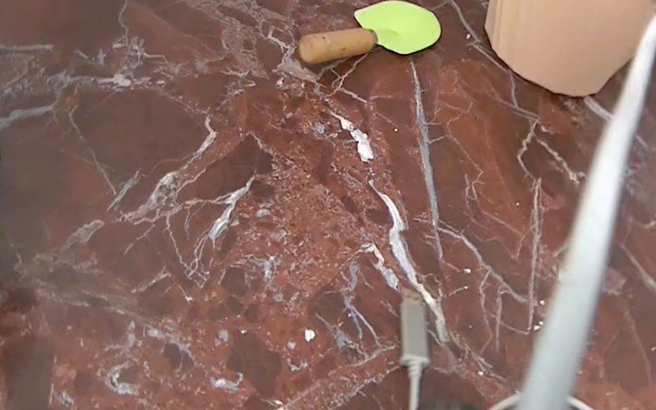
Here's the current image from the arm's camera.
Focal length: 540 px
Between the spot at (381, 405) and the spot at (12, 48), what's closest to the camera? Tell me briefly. I'd say the spot at (381, 405).
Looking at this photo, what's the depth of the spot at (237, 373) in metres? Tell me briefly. Depth: 0.330 meters.
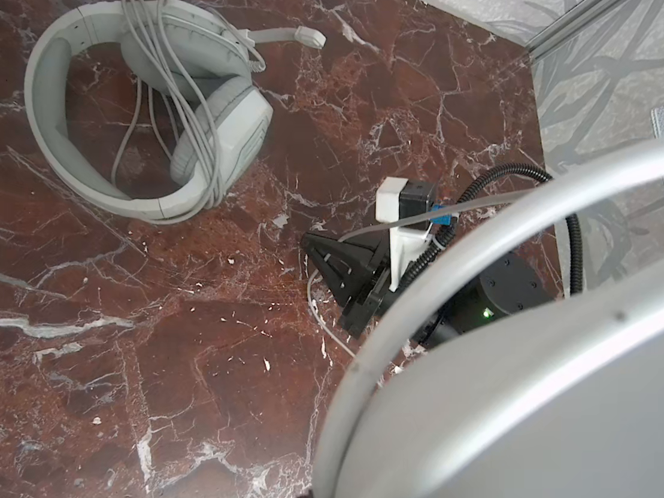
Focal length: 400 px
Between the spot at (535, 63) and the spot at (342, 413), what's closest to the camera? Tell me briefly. I'd say the spot at (342, 413).
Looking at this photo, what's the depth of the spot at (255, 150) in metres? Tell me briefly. Depth: 0.409 meters.
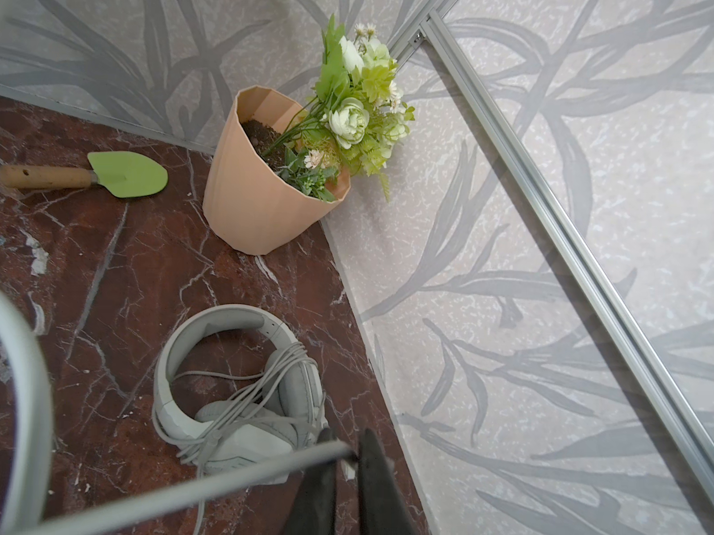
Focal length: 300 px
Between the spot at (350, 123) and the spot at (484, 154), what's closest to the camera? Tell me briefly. I'd say the spot at (350, 123).
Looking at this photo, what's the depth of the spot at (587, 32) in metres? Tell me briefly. Depth: 0.429 meters.
